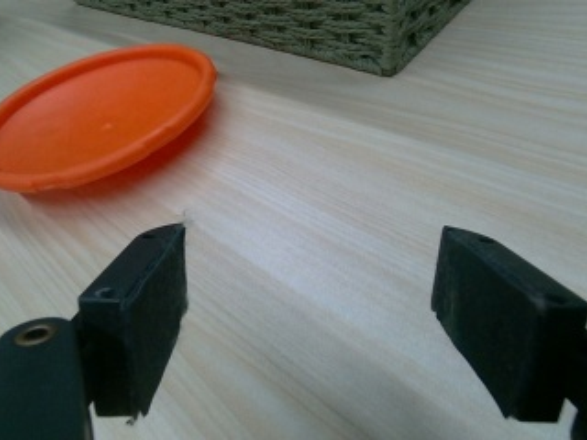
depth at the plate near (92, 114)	0.26 metres.
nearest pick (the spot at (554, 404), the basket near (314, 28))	The spot at (554, 404).
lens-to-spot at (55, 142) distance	0.24 metres.
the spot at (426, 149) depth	0.20 metres.
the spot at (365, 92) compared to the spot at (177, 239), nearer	The spot at (177, 239).
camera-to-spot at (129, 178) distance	0.22 metres.
